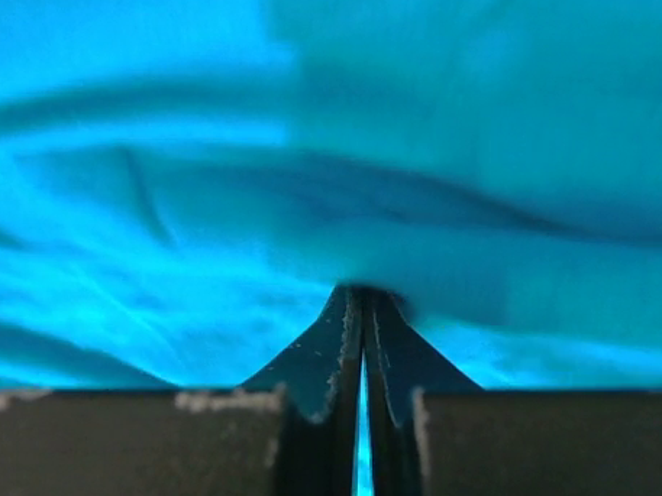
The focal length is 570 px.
The camera sees the spot at pixel [541, 190] at a depth of 11.8 centimeters.
As far as I can tell, the spot at pixel [270, 326] is 17.1 centimeters from the camera.
Comparing the spot at pixel [561, 9] with the spot at pixel [36, 58], the nearer to the camera is the spot at pixel [561, 9].
The spot at pixel [364, 233] is at a depth of 13.6 centimeters.
The actual distance between the spot at pixel [541, 190] and the spot at pixel [561, 9] is close to 3.7 centimeters.
The camera is separated from the spot at pixel [122, 67] by 13.5 centimeters.
From the viewpoint of this photo, the spot at pixel [49, 169] is 16.1 centimeters away.
